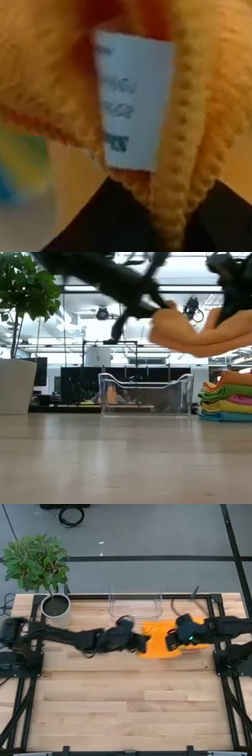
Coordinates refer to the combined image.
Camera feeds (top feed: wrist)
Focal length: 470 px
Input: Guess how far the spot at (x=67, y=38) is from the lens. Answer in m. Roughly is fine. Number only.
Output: 0.09
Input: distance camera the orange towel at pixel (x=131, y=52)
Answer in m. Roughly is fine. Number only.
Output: 0.08
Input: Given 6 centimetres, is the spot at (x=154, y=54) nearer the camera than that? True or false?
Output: false
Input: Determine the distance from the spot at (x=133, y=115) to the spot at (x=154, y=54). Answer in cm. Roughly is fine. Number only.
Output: 1
